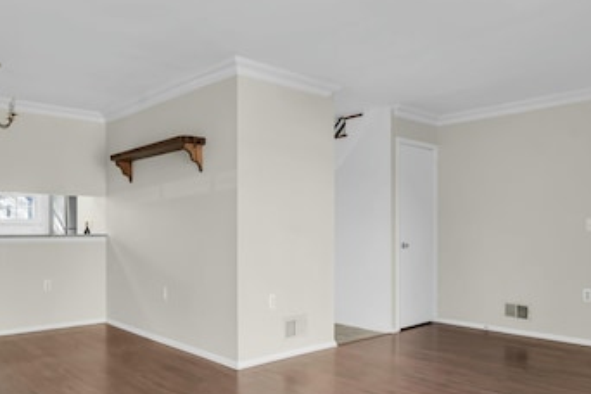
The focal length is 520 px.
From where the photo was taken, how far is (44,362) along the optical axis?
13.3 feet

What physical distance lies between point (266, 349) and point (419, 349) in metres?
1.40

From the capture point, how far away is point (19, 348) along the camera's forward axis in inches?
177

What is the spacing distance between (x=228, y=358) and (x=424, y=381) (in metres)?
1.47

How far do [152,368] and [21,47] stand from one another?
98.2 inches

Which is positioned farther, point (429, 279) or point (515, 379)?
point (429, 279)

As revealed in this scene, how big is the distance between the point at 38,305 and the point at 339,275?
3209mm

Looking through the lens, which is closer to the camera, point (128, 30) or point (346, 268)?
point (128, 30)

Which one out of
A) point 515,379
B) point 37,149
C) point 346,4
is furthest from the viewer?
point 37,149

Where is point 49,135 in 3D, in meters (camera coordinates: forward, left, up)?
(5.41, 2.57, 0.63)

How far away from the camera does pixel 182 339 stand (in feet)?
14.7

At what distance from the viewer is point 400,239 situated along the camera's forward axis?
17.8ft

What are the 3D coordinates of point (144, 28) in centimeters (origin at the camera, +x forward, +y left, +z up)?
(335, 96, 105)

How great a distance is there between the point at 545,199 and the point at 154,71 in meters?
3.80

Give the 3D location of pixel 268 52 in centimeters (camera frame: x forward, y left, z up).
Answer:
(382, 20, 102)

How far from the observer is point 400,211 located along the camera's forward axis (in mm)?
5441

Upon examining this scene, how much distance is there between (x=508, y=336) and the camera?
517 centimetres

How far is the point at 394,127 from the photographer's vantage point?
5427 millimetres

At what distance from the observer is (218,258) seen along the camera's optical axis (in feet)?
13.6

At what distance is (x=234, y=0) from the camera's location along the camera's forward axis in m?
2.98

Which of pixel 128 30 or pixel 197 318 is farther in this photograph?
pixel 197 318

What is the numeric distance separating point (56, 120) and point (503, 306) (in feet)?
16.5

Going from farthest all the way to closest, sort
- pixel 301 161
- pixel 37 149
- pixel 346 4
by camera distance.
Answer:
pixel 37 149
pixel 301 161
pixel 346 4
